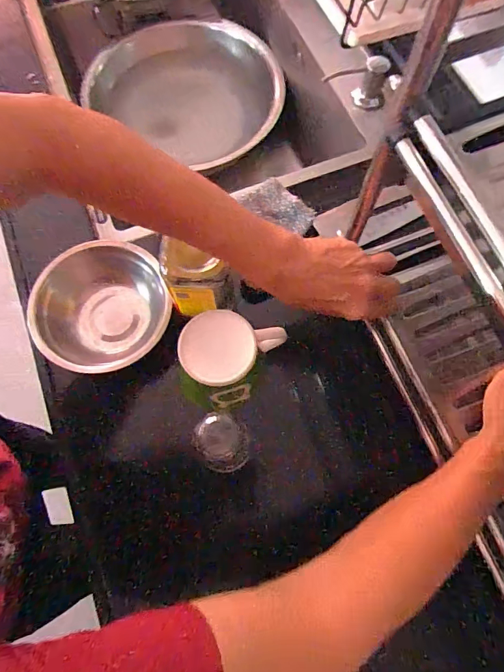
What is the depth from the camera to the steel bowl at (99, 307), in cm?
43.7
